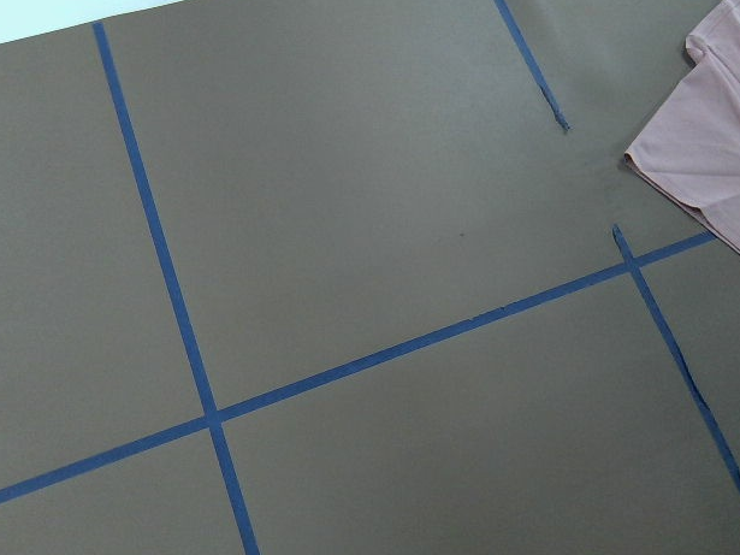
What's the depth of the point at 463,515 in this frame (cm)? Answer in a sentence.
The estimated depth of the point at 463,515 from the camera is 45.2 centimeters.
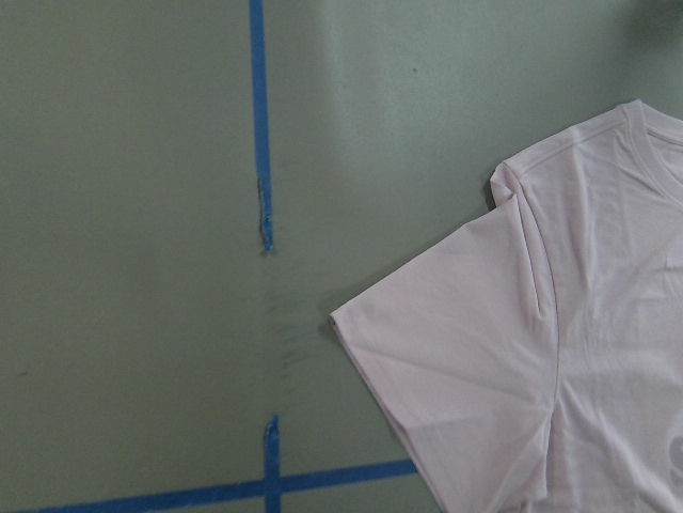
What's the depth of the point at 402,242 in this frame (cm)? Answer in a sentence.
The estimated depth of the point at 402,242 from the camera is 35.5 centimeters.
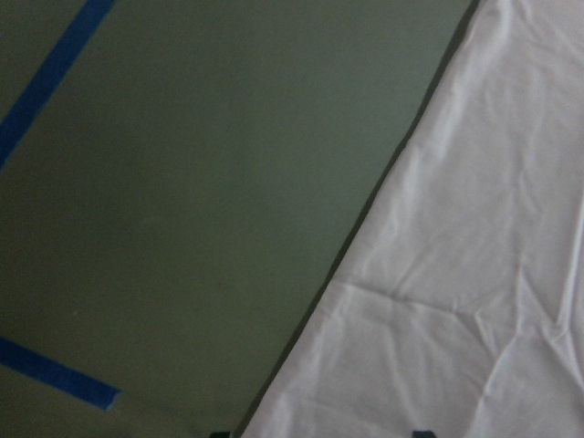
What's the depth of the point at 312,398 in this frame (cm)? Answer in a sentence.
The estimated depth of the point at 312,398 from the camera is 20.5 centimeters.
